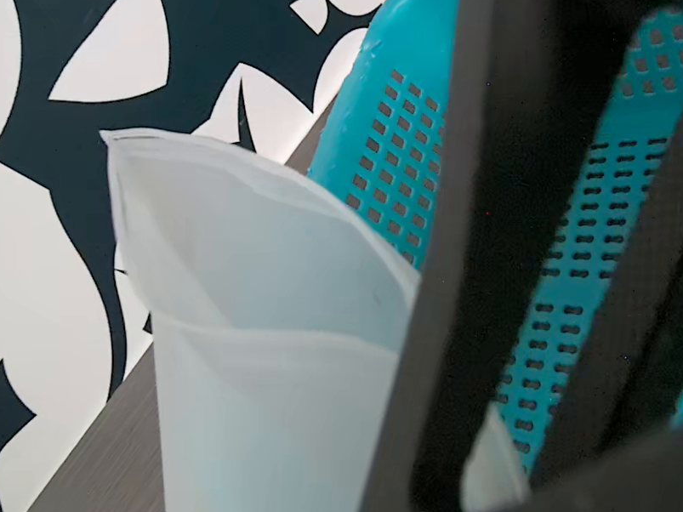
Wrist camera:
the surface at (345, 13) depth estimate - 0.514 m
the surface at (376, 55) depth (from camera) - 0.296 m
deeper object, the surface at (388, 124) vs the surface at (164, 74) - the surface at (164, 74)
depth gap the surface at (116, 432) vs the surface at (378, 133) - 0.188 m
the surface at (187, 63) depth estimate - 0.472 m
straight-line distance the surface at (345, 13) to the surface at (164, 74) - 0.170 m
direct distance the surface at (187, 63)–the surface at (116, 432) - 0.281 m
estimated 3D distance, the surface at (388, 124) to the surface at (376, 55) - 0.035 m
